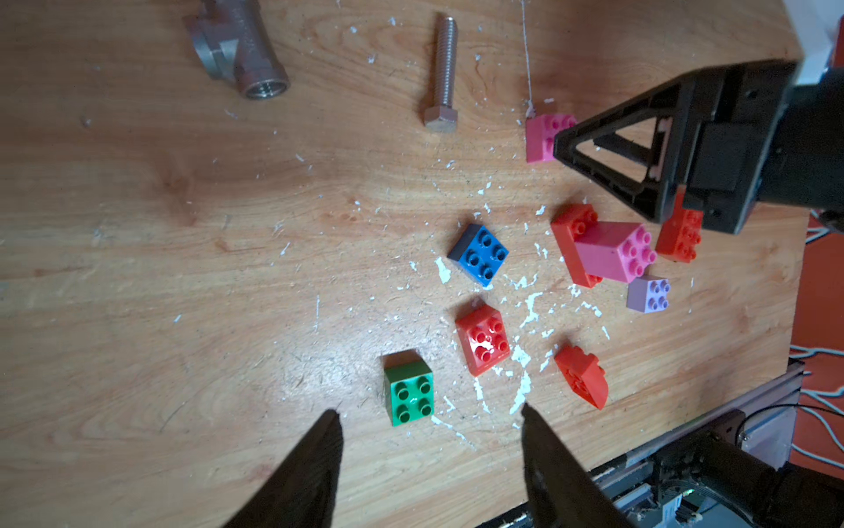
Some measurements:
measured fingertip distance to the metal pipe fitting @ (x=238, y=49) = 177 mm
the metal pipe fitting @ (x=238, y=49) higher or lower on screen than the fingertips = higher
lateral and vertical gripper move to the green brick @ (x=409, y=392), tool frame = left 11 mm, down 82 mm
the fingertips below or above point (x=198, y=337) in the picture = below
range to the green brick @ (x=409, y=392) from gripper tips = 114 mm
